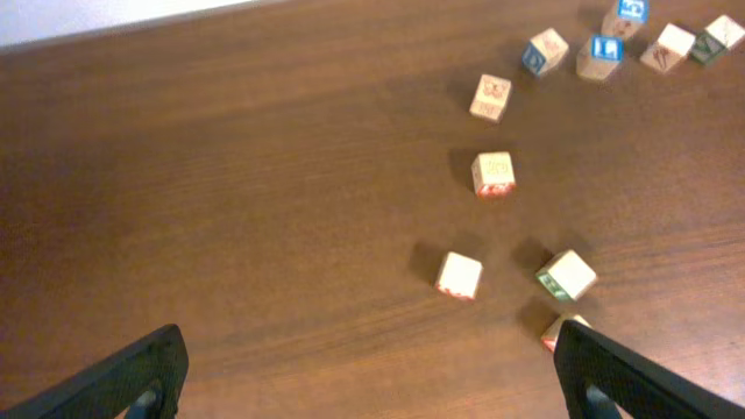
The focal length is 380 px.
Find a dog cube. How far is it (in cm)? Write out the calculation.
Location: (567, 277)
Endpoints: (550, 292), (582, 260)
Span in the image = √((582 − 550)² + (292 − 260)²) = 45 px
Real span ≈ 3.9 cm
Distance = focal length × real span ÷ span in the image = 380 × 3.9 ÷ 45 = 32.9 cm
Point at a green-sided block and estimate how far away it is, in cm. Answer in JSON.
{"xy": [707, 50], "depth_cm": 40.7}
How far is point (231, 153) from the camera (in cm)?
39.8
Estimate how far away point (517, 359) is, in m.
0.333
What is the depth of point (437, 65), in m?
0.425
